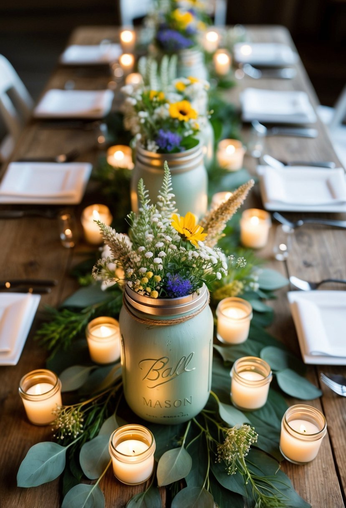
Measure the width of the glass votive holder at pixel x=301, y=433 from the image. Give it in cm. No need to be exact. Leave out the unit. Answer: 6
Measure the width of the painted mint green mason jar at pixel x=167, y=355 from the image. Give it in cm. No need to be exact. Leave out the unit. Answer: 12
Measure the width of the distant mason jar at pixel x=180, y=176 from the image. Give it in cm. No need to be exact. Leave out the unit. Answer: 12
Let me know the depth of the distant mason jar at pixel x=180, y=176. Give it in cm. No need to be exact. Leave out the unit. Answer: 133
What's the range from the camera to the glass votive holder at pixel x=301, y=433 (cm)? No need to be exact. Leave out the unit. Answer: 105
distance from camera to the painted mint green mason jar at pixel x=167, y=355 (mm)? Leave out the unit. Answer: 1043
